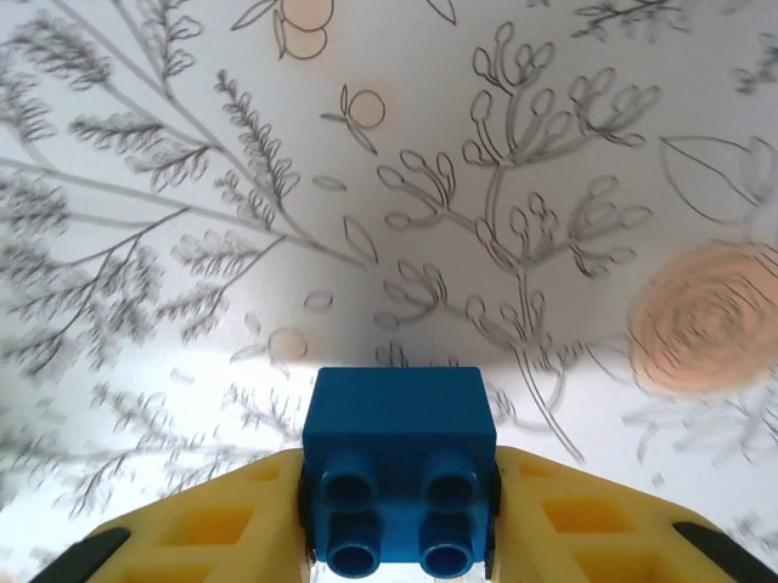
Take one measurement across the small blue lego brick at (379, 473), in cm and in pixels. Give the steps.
Real size ≈ 3.2 cm
Opposite edges: (304, 473), (495, 473)
Size in pixels = 495 - 304 = 191 px
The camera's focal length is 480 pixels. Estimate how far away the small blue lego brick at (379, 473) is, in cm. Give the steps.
Depth = focal length · real size / size in pixels = 480 · 3.2 / 191 = 8.0 cm
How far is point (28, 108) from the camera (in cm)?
9.0
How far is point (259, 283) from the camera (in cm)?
10.4
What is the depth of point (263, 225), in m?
0.099
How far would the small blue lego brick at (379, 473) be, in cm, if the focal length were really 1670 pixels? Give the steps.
Depth = focal length · real size / size in pixels = 1670 · 3.2 / 191 = 28.0 cm
